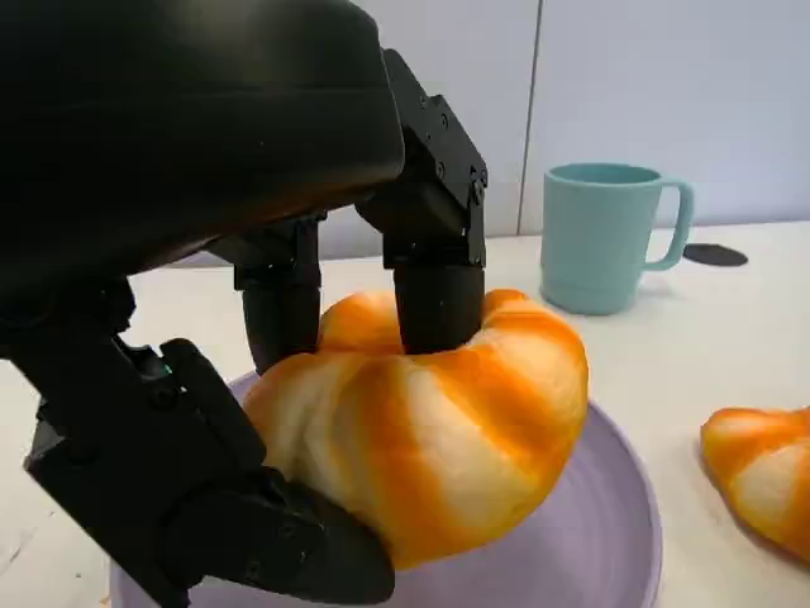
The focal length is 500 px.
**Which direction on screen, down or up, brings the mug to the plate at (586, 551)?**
down

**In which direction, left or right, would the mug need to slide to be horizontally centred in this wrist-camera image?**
left

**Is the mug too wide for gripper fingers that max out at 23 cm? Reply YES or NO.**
NO

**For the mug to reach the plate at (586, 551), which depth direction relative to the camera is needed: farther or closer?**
closer

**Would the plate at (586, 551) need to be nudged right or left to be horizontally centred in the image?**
left

